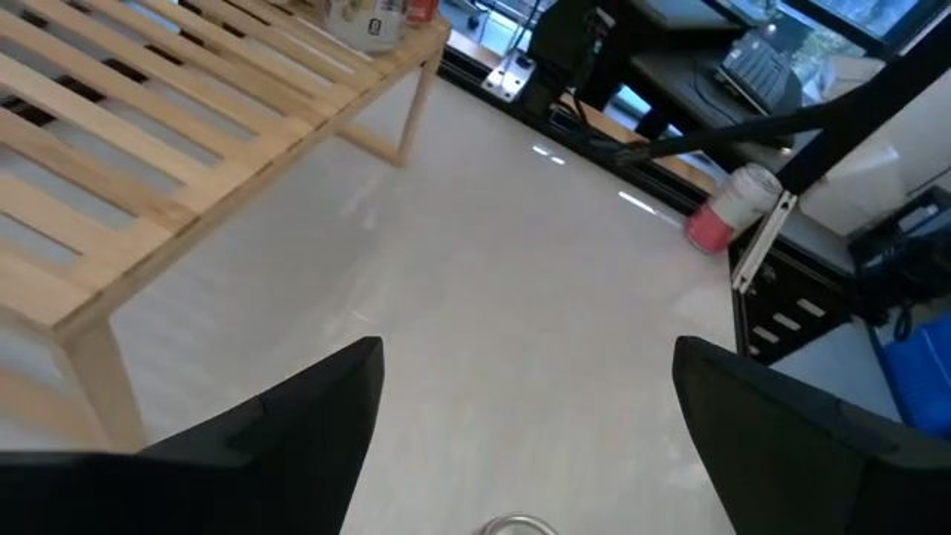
1. In a camera frame with z pointing forward, is the z-offset from the white can near (364, 21) to the wooden strip near (91, 173) negative or positive?
a: positive
b: negative
b
2. If the image were flipped left-to-right, on which side of the white can near (364, 21) would the wooden strip near (91, 173) be, right or left?
a: right
b: left
a
3. If this photo were rotated 90 degrees clockwise, would the wooden strip near (91, 173) end up below or above the white can near (364, 21)?
a: below
b: above
b
4. Starting a slow upward pan at the bottom of the picture, which would a viewer see before the other: the wooden strip near (91, 173) or the white can near (364, 21)?
a: the wooden strip
b: the white can
a
5. With +z pointing forward from the camera, does the white can near (364, 21) have the greater z coordinate compared with the wooden strip near (91, 173)?
a: no
b: yes
b
